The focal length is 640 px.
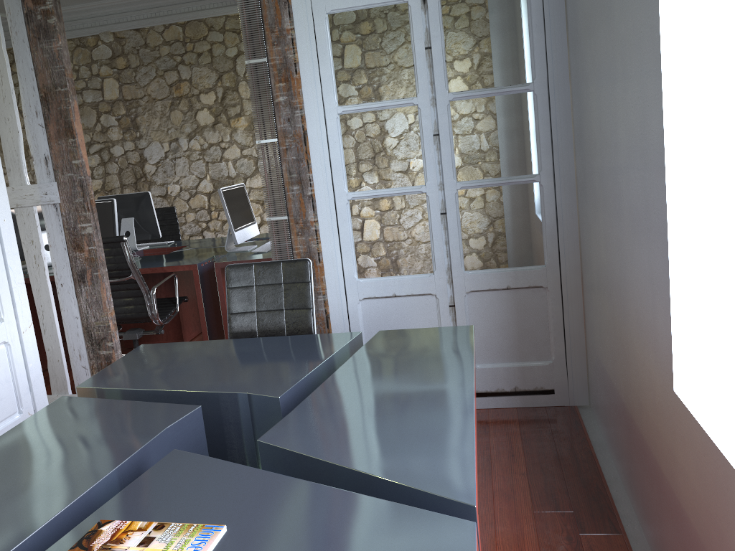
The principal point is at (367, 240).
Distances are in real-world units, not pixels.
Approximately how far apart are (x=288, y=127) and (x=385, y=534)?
2.30 meters

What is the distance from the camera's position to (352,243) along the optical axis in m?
3.27

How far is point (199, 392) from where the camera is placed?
2.14 m

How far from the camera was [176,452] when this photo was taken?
5.61ft

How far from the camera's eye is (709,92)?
5.11 ft

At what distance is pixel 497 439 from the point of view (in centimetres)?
295

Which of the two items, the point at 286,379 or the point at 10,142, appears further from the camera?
the point at 10,142

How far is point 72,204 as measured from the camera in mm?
3563

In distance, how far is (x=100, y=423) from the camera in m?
1.96

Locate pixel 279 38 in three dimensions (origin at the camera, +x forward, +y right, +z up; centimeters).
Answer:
(313, -43, 99)

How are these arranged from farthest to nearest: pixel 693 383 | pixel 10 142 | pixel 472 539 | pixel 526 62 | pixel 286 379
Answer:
1. pixel 10 142
2. pixel 526 62
3. pixel 286 379
4. pixel 693 383
5. pixel 472 539

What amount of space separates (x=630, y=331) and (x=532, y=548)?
814 millimetres

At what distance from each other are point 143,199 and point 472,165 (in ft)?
10.8

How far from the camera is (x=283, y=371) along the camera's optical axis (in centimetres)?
225

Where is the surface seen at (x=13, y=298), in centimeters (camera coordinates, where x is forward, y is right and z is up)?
(329, -183, -30)

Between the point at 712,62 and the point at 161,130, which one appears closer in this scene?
the point at 712,62

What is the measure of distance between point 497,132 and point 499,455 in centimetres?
150

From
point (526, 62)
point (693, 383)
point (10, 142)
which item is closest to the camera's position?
point (693, 383)

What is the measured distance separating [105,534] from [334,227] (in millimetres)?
2067

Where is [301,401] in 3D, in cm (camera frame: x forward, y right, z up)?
(214, -22, -54)

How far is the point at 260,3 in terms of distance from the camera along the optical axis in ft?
10.2

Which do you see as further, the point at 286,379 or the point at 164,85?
the point at 164,85

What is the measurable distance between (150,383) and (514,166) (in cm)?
190
